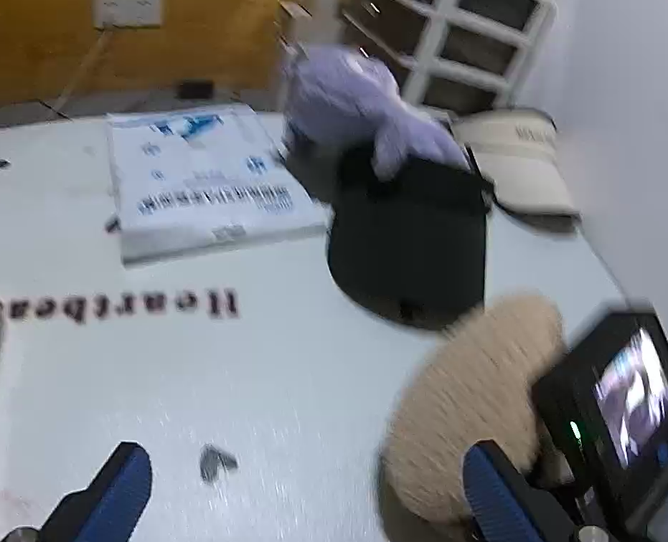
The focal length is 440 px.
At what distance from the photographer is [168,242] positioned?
0.36 m

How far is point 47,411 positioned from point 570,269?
55.3 cm

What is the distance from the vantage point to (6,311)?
0.926ft

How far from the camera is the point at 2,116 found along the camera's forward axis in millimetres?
822

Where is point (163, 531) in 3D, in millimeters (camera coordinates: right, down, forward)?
(-98, 149, 207)

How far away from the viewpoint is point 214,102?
97.8cm

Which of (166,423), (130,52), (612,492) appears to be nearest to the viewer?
(612,492)

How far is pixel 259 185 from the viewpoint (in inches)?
17.18

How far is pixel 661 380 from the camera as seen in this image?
0.523 ft

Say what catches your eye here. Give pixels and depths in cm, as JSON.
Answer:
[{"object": "flat printed packet", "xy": [202, 181], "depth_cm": 42.0}, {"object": "purple plush", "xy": [353, 110], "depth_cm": 37.3}, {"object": "white table", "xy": [252, 382], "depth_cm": 29.4}, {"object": "black bag", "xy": [410, 239], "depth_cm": 37.6}, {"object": "cream visor", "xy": [525, 160], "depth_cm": 53.1}]

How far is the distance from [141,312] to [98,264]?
0.07 metres

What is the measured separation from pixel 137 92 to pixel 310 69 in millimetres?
790

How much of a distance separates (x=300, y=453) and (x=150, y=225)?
22.9 cm

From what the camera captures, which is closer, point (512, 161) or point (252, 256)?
point (252, 256)

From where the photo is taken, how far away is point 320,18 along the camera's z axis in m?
0.81

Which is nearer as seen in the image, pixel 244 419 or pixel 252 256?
pixel 244 419

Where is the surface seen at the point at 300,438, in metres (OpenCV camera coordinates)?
(-0.021, 0.109, 0.272)

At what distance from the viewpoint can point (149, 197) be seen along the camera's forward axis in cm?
38.6
